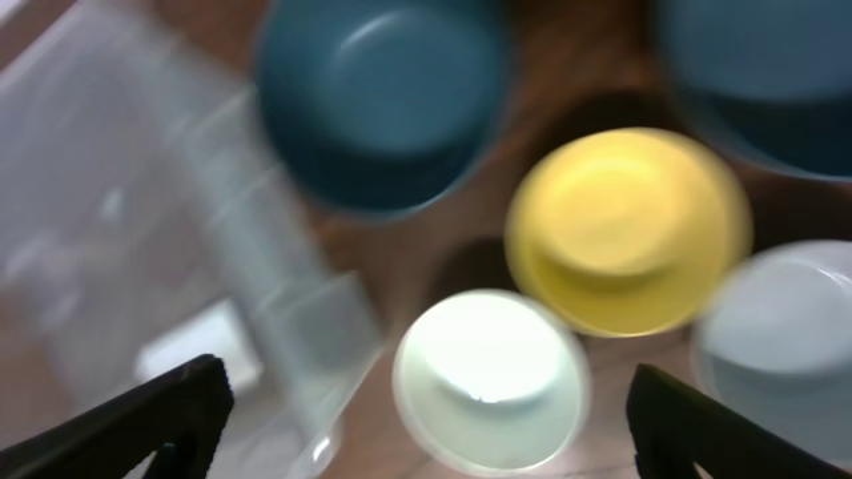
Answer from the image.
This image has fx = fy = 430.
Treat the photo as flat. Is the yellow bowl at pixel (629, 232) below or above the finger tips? Above
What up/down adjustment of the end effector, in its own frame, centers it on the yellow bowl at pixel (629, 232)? Down: 0.04 m
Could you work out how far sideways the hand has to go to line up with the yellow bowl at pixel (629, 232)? Right: 0.14 m
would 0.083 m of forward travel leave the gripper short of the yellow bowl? Yes
